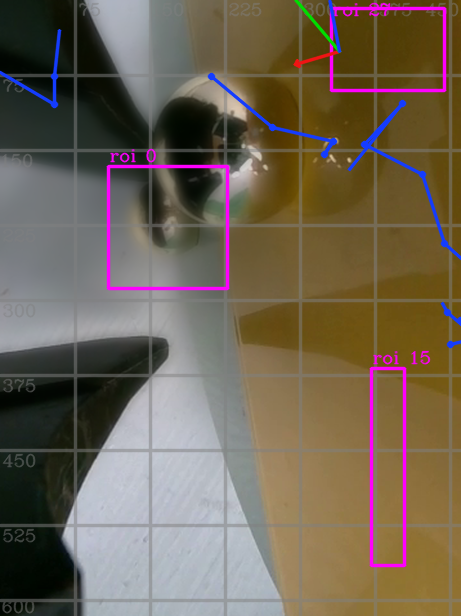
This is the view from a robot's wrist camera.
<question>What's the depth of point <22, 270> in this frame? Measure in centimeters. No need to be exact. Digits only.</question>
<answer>19</answer>
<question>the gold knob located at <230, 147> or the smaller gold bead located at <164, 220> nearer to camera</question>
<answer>gold knob</answer>
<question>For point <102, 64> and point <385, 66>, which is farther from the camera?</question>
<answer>point <102, 64></answer>
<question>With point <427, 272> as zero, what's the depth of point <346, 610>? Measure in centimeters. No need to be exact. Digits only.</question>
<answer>3</answer>
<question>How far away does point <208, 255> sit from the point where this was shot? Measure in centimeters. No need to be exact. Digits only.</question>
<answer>21</answer>
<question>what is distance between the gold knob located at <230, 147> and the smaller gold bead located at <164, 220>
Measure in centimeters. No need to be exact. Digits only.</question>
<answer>7</answer>
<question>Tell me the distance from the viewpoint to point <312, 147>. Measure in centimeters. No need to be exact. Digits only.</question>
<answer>8</answer>
